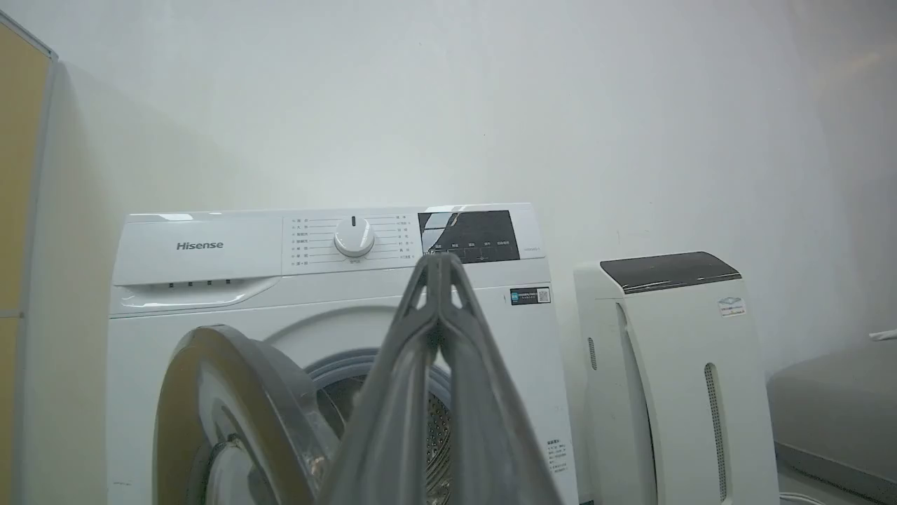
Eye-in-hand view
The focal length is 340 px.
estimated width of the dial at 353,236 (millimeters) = 54
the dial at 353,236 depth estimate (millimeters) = 472
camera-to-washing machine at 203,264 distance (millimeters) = 437
